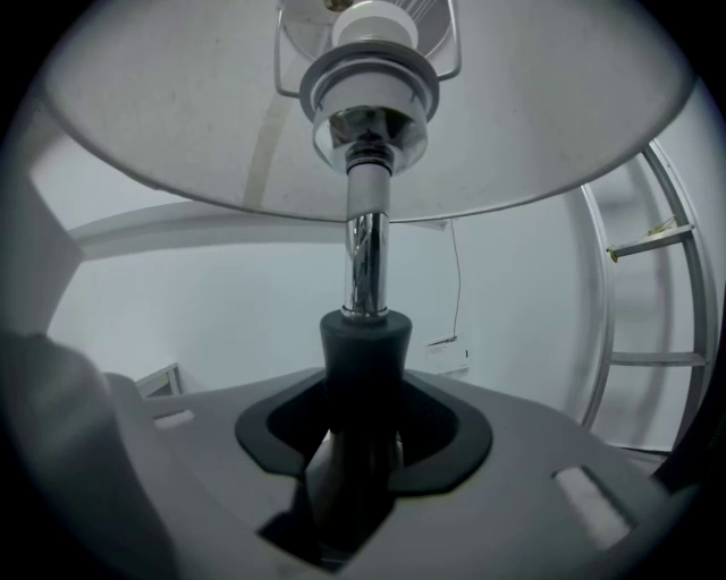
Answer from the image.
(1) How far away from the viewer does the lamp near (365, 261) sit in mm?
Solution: I'd estimate 75 millimeters.
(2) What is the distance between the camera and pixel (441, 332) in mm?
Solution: That's 965 millimeters.
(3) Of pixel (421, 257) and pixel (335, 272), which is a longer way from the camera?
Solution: Pixel (421, 257) is deeper.
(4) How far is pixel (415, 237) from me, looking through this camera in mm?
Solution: The camera is 1003 millimeters from pixel (415, 237).
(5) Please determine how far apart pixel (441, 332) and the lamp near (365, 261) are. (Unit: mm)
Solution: roughly 1043 millimeters
